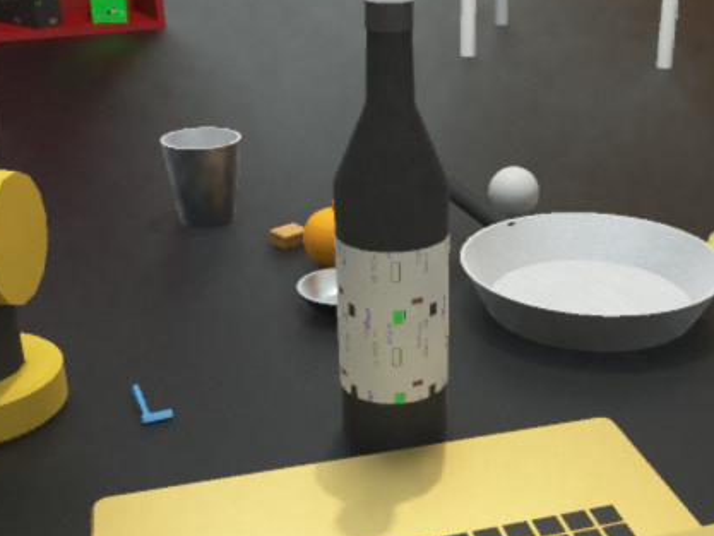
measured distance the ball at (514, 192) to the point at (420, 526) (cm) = 55.6
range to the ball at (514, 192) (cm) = 109.0
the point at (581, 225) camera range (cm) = 100.0
